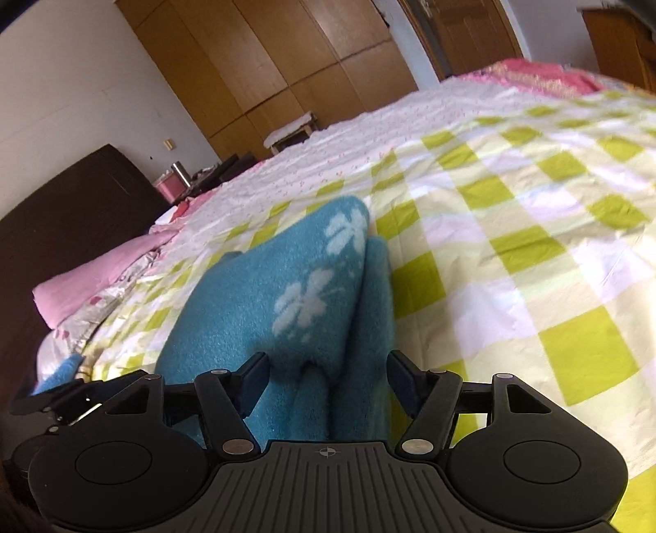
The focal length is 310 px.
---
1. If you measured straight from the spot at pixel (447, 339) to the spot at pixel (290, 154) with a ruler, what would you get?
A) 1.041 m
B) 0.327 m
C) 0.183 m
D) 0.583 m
A
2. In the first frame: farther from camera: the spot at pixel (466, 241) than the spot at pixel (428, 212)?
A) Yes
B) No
B
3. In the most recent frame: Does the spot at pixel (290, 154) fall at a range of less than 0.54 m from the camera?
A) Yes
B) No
B
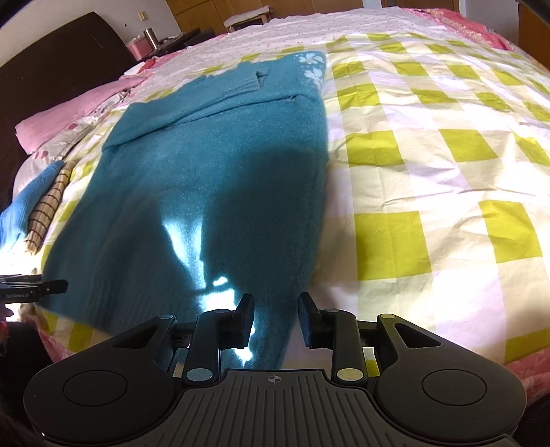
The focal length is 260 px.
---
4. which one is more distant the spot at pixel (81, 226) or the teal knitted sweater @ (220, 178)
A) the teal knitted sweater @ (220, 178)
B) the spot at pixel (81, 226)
B
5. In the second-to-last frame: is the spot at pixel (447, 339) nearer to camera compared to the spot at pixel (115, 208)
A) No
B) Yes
B
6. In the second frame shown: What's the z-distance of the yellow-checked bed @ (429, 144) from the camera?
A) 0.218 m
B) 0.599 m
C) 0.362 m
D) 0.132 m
A
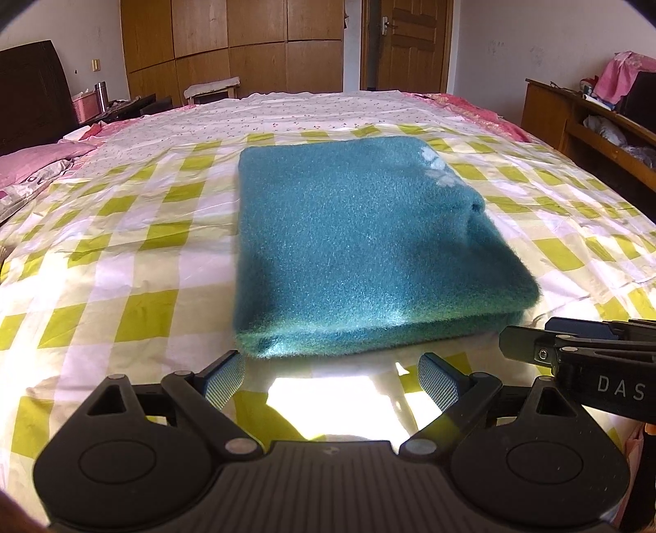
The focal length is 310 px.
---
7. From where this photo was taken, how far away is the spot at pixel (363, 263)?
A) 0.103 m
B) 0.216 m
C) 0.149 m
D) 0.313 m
B
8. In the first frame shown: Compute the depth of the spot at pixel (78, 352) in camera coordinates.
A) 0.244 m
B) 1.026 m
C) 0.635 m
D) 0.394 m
C
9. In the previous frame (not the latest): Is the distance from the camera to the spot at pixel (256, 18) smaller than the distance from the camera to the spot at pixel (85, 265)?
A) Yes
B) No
B
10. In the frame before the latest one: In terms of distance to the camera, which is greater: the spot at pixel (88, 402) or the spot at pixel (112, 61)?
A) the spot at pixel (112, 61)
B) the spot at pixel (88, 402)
A
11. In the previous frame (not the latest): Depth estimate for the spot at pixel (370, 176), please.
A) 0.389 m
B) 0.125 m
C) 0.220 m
C
